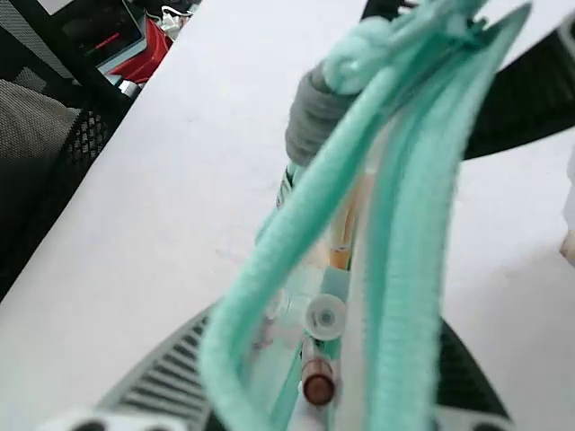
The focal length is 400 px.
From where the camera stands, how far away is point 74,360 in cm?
40.1

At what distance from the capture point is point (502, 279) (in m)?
0.267

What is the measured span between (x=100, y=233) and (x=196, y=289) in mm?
167

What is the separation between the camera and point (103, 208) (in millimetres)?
481

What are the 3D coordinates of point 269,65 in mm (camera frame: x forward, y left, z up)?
(465, 21, 171)

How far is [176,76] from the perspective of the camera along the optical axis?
533mm

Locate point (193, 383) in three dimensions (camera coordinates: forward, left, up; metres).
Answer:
(0.086, 0.020, -0.036)

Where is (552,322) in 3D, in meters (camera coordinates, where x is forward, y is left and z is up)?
(0.245, -0.160, -0.065)

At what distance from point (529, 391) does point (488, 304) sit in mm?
54

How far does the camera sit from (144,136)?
50.8 cm

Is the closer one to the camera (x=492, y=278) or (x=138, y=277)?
(x=492, y=278)

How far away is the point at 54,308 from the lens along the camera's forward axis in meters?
0.445

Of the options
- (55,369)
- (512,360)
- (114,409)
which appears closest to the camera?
(114,409)

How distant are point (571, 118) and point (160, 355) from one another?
0.353 ft

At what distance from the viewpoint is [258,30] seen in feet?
1.655

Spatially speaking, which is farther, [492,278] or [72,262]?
[72,262]

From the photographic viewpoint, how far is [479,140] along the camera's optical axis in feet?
0.344

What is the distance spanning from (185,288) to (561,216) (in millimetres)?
306

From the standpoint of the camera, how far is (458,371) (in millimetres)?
83

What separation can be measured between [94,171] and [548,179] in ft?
1.607

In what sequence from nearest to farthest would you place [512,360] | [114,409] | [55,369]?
[114,409] → [512,360] → [55,369]

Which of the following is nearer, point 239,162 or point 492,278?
point 492,278

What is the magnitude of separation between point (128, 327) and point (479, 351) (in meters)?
0.305
